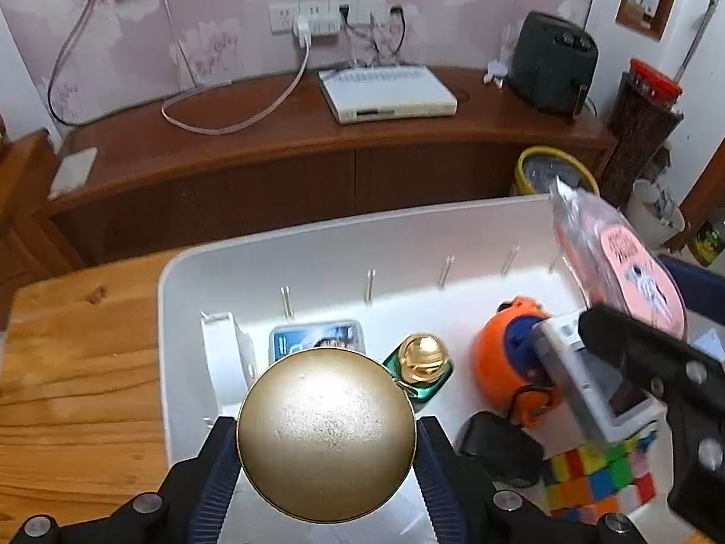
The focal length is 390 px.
Question: In the real world, how wide is the round gold bell seen at (326, 433)?
Answer: 5 cm

Question: In three-dimensional space, how far apart are the wooden table seen at (81, 385) and the white storage bin seen at (259, 264)?
Answer: 17 cm

Question: How far off is the small gold-and-green bell seen at (422, 363) from whoever took this picture?
Answer: 22 cm

Question: Of the two, the wooden table seen at (81, 385) and the low wooden TV cabinet seen at (323, 136), which is closest to the camera?
Answer: The wooden table

Question: Give me the direct distance from the low wooden TV cabinet seen at (323, 136) to the round gold bell seen at (326, 433).
Answer: 86 cm

